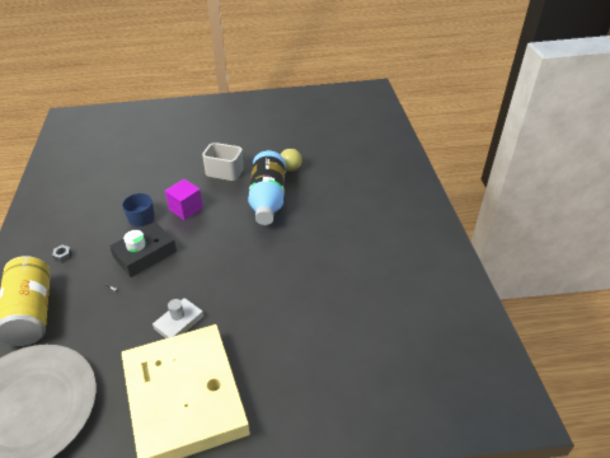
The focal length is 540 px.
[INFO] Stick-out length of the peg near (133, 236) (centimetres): 1.9
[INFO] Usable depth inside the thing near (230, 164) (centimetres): 4.1
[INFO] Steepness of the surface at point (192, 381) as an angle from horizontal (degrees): 0
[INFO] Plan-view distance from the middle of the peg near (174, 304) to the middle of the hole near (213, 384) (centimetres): 13.8
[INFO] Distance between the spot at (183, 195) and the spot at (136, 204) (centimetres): 9.7
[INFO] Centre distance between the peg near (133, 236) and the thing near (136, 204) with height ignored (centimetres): 9.7
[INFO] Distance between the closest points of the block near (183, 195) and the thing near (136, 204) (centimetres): 2.5
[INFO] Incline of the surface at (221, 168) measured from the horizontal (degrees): 90
